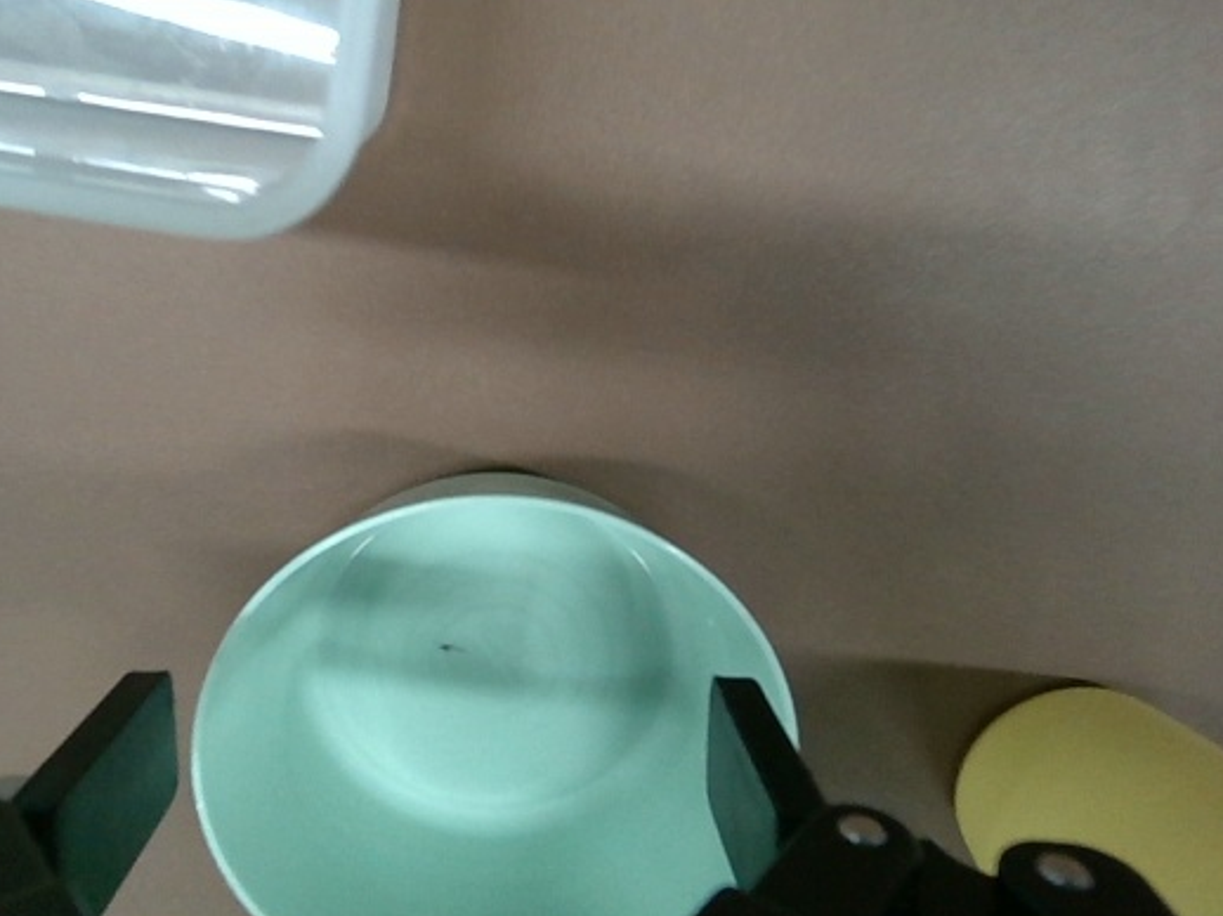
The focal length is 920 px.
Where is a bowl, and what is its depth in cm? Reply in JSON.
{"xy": [452, 728], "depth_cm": 22.5}
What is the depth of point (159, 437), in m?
0.206
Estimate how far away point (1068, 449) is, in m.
0.208
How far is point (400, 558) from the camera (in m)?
0.213
